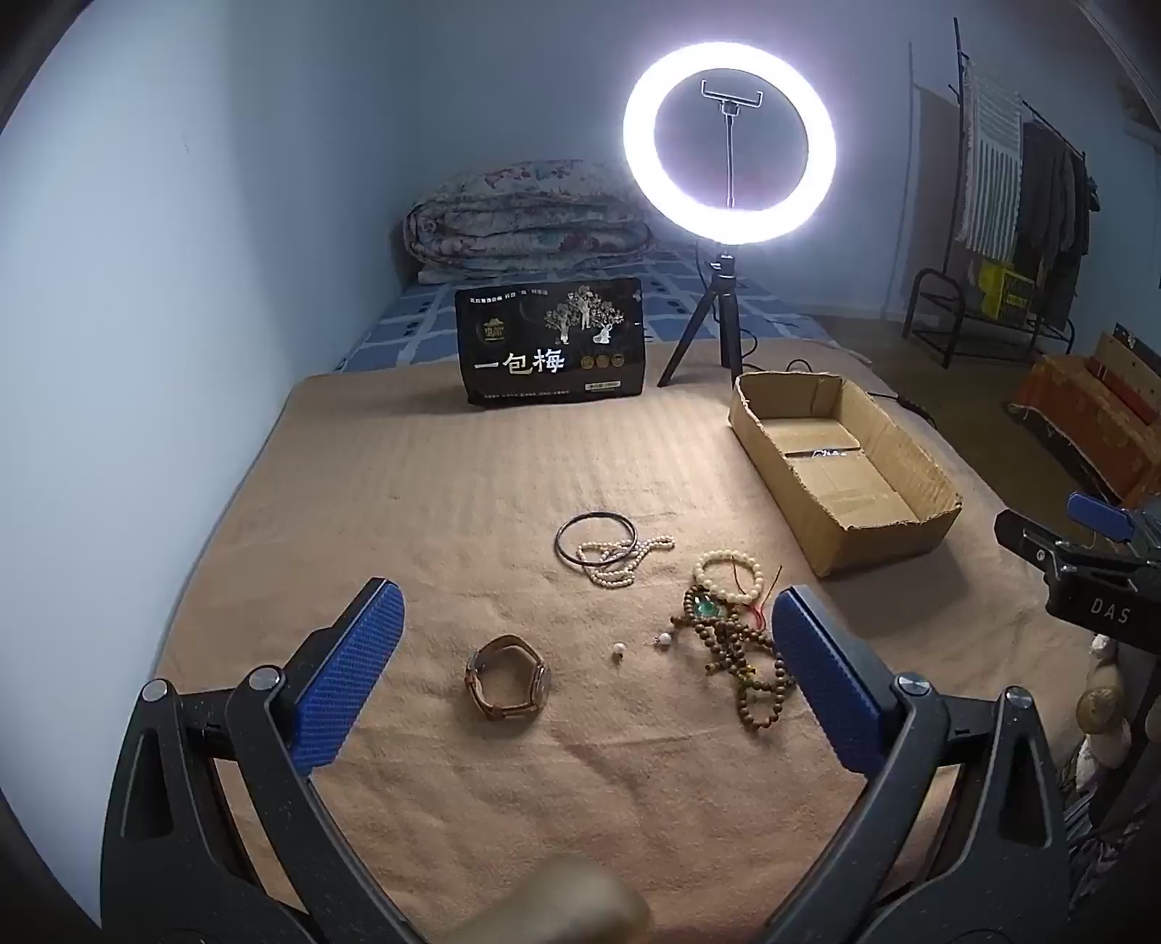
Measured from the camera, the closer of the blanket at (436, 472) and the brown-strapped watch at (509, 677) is the brown-strapped watch.
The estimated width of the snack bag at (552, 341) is 6.0 in.
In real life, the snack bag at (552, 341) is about 9.2 in long.
